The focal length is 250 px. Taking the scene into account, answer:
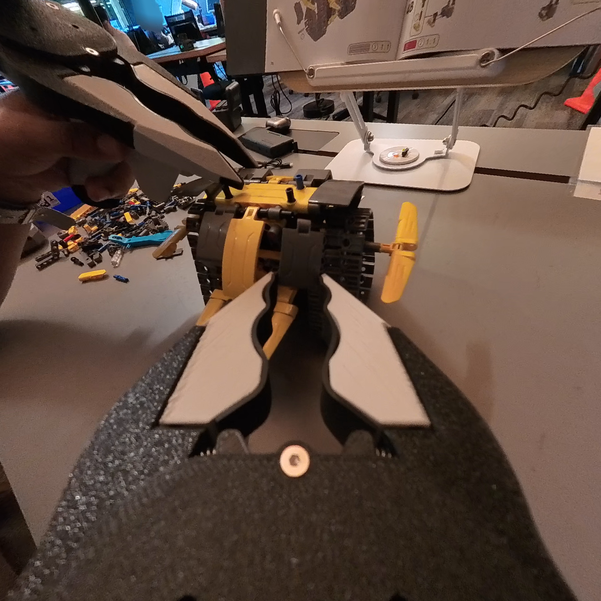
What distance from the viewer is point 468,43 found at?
23.5 cm

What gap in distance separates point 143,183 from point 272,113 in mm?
3305

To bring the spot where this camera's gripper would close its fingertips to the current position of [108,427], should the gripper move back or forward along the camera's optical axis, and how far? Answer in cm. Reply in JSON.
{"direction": "back", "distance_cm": 9.1}

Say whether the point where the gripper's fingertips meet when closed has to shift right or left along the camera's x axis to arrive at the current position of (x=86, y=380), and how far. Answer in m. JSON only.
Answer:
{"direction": "left", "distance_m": 0.209}

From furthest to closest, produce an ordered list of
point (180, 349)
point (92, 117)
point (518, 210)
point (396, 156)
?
point (396, 156), point (518, 210), point (92, 117), point (180, 349)

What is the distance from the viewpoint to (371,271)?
19.5 cm

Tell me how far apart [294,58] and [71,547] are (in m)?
0.46

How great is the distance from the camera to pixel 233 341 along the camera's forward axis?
87mm

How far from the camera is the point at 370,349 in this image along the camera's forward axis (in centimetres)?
8.5

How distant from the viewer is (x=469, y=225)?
30.4 cm

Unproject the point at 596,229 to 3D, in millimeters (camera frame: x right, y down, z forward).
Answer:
(315, -75, 268)

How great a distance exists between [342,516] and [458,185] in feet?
1.38

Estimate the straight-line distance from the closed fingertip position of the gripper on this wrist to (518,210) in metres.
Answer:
0.32

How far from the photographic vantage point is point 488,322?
0.22 meters

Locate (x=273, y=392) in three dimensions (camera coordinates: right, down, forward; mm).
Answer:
(-23, 77, 211)

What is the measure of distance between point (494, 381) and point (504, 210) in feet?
0.77

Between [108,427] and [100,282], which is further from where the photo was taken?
[100,282]

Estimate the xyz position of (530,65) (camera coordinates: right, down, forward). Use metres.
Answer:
(0.211, -0.216, 0.232)

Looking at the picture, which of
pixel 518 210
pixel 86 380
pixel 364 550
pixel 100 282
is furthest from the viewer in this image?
pixel 100 282

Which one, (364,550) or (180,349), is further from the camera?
(180,349)

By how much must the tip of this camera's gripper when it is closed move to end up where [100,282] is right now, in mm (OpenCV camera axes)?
(-273, -11, 191)

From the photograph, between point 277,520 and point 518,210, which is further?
point 518,210

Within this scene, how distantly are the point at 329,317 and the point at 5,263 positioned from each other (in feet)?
1.09

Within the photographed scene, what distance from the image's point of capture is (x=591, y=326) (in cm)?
20.4

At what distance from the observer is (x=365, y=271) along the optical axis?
0.20 m

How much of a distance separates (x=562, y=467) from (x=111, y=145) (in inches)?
13.59

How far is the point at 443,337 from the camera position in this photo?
0.717ft
